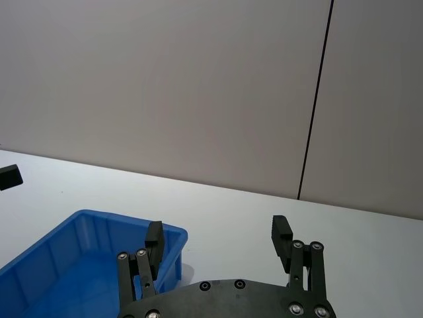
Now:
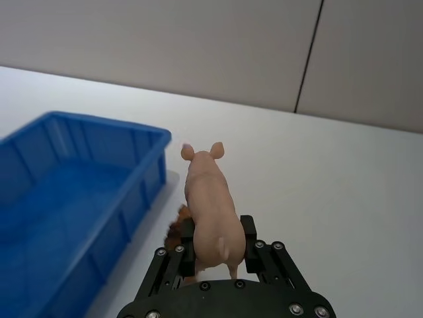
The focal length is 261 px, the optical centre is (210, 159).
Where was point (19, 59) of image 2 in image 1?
[49, 149]
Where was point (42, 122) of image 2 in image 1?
[73, 220]
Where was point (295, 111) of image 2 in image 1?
[298, 198]
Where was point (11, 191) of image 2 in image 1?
[39, 289]
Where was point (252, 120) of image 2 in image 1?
[259, 208]
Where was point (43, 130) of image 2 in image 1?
[72, 228]
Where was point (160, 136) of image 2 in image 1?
[177, 235]
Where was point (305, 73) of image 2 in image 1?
[304, 165]
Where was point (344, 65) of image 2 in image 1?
[338, 158]
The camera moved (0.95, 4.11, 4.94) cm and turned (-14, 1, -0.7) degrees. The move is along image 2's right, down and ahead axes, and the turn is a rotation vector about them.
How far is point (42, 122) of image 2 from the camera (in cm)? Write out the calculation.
Same point in image 1: (73, 220)
Lens distortion: small
Corrected for the turn = (73, 220) rotated by (14, -1, 0.7) degrees = (70, 154)
Shift in y = 154 - 122 = 32 px
Pixels from centre = 154 - 159 = -5 px
Depth = (focal length * move down - pixels from centre * move ahead) / shift = (261 * 4.11 - (-5) * 4.94) / 32 = (1072.71 - (-24.7)) / 32 = 1097.41 / 32 = 34.3 cm
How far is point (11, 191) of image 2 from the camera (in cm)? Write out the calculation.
Same point in image 1: (39, 289)
Lens distortion: small
Corrected for the turn = (39, 289) rotated by (14, -1, 0.7) degrees = (46, 216)
Shift in x = 46 - 11 = 35 px
Pixels from centre = 46 - 210 = -164 px
Depth = (focal length * move right - pixels from centre * move ahead) / shift = (261 * 0.95 - (-164) * 4.94) / 35 = (247.95 - (-810.16)) / 35 = 1058.11 / 35 = 30.2 cm
